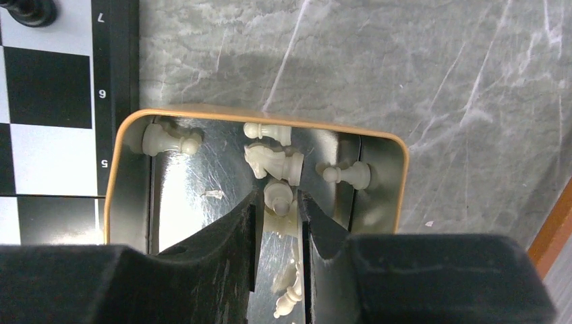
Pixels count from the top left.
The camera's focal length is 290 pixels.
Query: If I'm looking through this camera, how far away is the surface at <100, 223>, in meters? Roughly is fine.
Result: The surface at <100, 223> is at a depth of 0.14 meters.
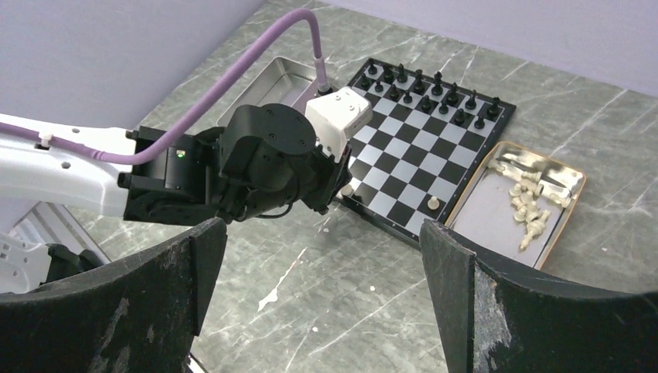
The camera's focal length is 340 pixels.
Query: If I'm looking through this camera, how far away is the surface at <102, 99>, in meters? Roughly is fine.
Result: The surface at <102, 99> is at a depth of 0.68 meters.
